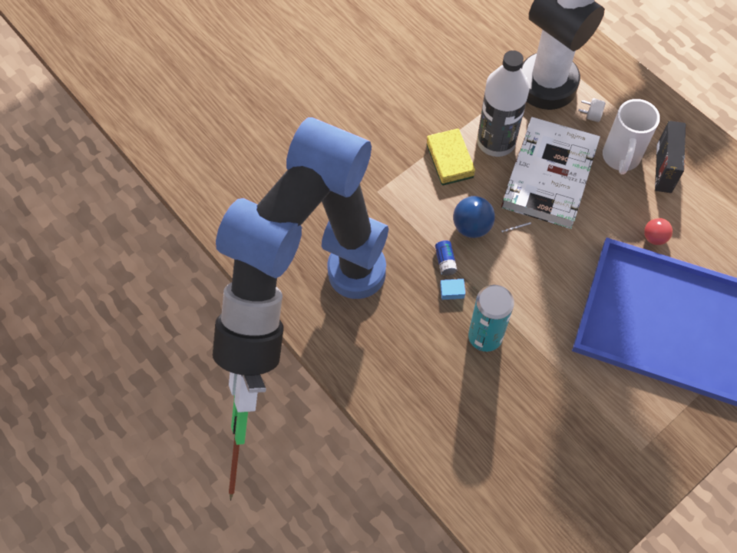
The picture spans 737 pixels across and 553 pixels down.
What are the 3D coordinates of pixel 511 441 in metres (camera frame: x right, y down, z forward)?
(0.208, 0.240, 1.295)

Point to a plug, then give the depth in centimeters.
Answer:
(594, 109), 152.2 centimeters

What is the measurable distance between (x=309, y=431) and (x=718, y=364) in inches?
45.80

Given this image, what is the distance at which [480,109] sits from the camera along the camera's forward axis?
5.097 ft

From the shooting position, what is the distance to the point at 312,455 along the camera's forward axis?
2.223m

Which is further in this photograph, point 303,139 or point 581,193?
point 581,193

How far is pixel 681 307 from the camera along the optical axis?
1380 millimetres

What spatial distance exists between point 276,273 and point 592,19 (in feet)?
2.281

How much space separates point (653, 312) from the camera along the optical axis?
137.8cm

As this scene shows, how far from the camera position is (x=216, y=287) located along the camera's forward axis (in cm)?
242.9

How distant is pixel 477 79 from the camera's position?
1.582m

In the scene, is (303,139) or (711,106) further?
(711,106)

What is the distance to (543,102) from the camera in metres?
1.531

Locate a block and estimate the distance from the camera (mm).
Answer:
[452,289], 1384 mm

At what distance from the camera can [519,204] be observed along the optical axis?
1438 millimetres

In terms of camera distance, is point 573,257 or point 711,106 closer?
point 573,257

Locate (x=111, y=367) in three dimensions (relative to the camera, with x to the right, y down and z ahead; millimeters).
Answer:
(-673, 238, 2331)

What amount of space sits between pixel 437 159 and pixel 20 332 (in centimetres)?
142.1

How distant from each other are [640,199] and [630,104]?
6.14 inches
